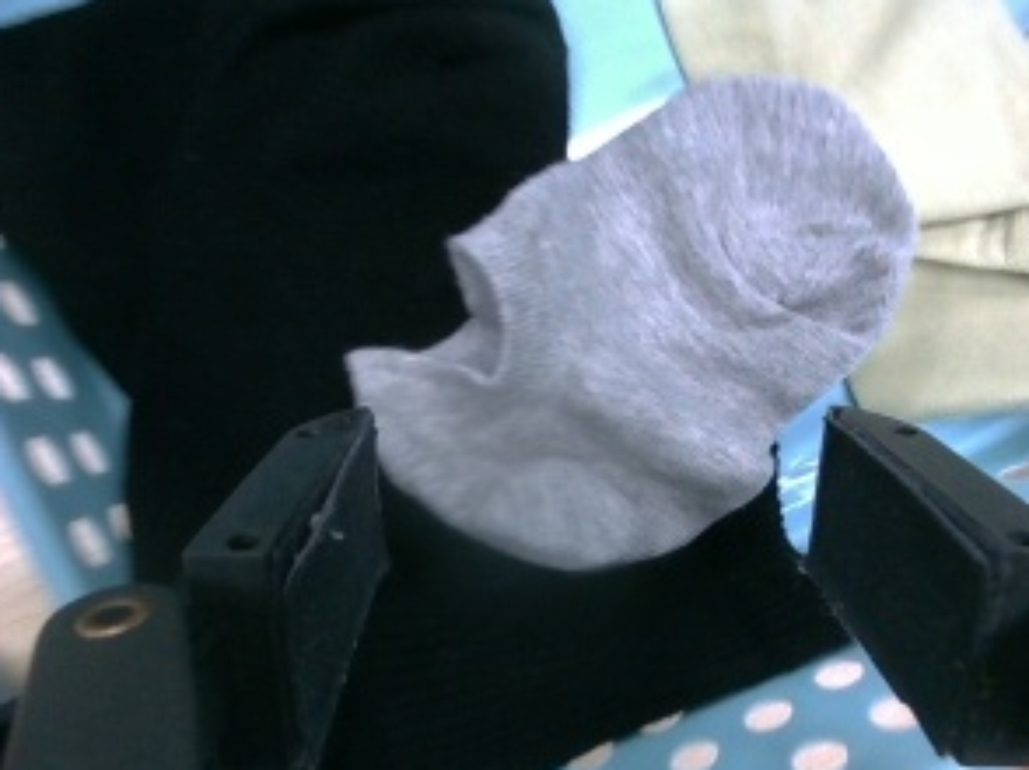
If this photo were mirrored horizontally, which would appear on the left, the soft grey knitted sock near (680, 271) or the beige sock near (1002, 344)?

the beige sock

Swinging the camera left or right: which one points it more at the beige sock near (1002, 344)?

right

